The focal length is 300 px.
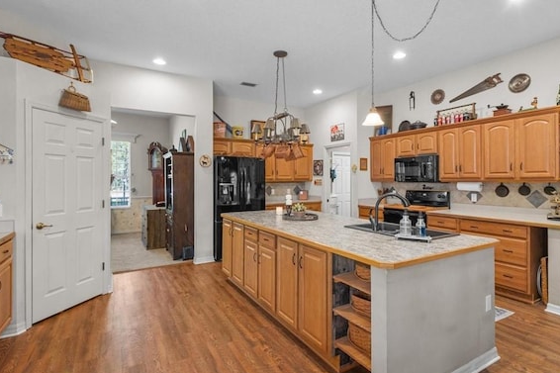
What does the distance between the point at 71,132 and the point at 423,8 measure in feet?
12.6

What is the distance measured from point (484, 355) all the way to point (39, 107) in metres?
4.36

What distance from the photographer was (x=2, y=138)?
2754 mm

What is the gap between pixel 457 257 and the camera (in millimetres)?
1981

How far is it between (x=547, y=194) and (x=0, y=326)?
577 cm

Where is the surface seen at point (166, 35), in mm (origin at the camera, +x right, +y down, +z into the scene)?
(-1311, -1757, 3543)

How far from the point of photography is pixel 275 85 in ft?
17.9

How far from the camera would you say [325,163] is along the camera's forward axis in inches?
257

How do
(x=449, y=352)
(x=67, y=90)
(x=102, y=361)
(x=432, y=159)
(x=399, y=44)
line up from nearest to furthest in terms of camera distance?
(x=449, y=352) → (x=102, y=361) → (x=67, y=90) → (x=399, y=44) → (x=432, y=159)

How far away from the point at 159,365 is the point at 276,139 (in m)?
2.31

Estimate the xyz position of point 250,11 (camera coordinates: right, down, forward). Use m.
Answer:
(-0.29, -1.75, 3.03)

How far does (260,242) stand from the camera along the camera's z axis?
3.10 metres

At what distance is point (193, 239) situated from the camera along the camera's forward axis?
5306mm

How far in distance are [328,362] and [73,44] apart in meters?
4.48

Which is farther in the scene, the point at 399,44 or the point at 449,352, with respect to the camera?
the point at 399,44

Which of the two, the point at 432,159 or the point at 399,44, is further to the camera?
the point at 432,159

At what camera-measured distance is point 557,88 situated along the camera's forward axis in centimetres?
354

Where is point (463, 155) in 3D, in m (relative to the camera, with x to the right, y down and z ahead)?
(2.60, -0.43, 4.22)

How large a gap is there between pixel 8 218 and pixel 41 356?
125cm

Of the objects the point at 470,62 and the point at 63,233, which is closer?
the point at 63,233

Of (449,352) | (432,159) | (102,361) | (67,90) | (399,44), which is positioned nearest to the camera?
(449,352)

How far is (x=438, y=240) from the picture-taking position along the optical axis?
2.16 meters

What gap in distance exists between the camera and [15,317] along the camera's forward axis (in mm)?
2787
